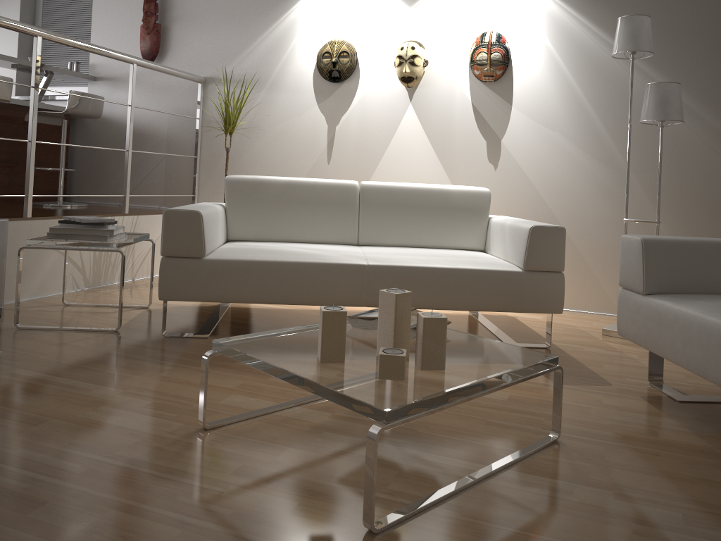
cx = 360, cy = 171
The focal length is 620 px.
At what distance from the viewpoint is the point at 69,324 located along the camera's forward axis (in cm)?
289

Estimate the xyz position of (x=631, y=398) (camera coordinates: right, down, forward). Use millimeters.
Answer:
(976, 814, 2217)

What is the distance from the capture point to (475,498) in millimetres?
1445

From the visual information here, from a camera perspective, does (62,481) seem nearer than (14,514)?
No

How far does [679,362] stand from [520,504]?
0.86 meters

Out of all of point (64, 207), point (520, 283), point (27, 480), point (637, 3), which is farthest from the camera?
point (64, 207)

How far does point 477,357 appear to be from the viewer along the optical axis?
1739 millimetres

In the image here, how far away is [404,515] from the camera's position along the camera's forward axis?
52.6 inches

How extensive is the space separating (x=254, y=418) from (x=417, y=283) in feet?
3.39

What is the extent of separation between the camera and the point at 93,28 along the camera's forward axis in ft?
17.2

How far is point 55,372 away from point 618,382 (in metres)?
2.10

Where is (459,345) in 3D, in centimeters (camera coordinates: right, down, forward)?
(30, 52, 186)

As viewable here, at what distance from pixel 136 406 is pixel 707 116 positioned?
3.35 meters

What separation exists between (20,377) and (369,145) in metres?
2.67

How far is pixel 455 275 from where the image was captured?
2.70 m

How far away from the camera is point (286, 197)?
10.8 ft

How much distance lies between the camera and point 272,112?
460cm

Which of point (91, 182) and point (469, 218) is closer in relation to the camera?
point (469, 218)

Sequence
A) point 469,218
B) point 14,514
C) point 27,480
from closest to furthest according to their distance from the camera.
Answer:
1. point 14,514
2. point 27,480
3. point 469,218

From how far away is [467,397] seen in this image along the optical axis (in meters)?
1.49

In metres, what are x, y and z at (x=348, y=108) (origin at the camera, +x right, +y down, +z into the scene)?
(-0.08, -0.45, 4.39)

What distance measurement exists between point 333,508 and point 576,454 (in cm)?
75

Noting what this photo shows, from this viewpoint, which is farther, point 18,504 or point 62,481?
point 62,481
